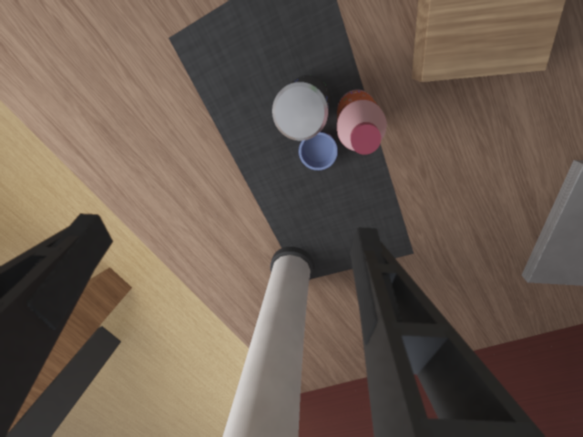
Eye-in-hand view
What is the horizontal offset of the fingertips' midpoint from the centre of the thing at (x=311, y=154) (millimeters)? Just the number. 83
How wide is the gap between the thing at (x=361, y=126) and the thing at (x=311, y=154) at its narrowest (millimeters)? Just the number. 22
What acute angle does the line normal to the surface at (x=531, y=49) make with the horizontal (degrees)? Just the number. 90
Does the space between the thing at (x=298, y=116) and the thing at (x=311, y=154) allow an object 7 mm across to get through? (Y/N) Y
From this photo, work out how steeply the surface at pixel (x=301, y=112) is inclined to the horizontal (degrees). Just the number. 0
